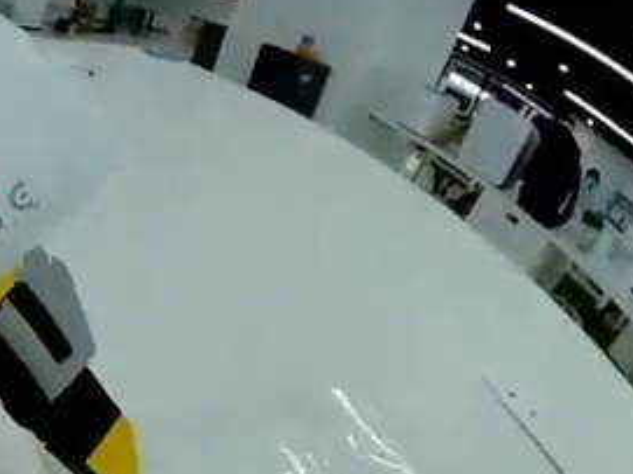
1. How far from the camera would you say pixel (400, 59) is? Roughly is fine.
272 cm
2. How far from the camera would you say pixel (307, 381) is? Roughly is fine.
34 cm
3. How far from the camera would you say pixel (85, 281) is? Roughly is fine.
33 cm
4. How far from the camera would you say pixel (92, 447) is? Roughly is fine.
12 cm
